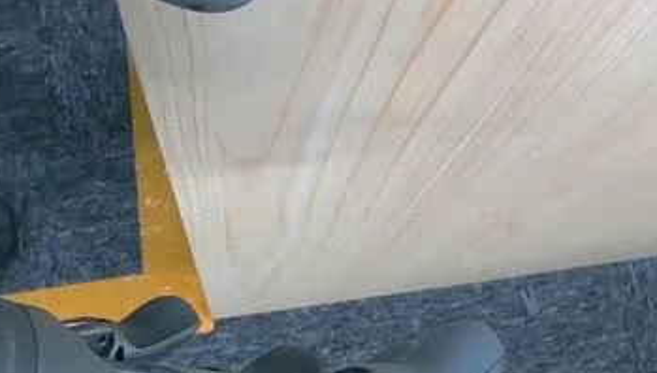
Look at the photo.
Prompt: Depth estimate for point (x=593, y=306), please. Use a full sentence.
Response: The camera's distance to point (x=593, y=306) comes out to 78.6 cm.

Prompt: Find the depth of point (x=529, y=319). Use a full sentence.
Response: The camera is separated from point (x=529, y=319) by 77.5 cm.

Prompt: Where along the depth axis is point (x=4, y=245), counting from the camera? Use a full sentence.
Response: The camera's distance to point (x=4, y=245) comes out to 72.2 cm.

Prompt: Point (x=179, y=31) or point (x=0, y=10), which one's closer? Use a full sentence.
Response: Looking at point (x=0, y=10) and point (x=179, y=31), what sits nearer the lens is point (x=179, y=31).

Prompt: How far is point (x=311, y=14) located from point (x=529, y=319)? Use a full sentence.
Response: In the real scene, point (x=311, y=14) and point (x=529, y=319) are separated by 63.8 cm, point to point.

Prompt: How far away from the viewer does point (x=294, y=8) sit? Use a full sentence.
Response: The range from the camera to point (x=294, y=8) is 18.5 cm.

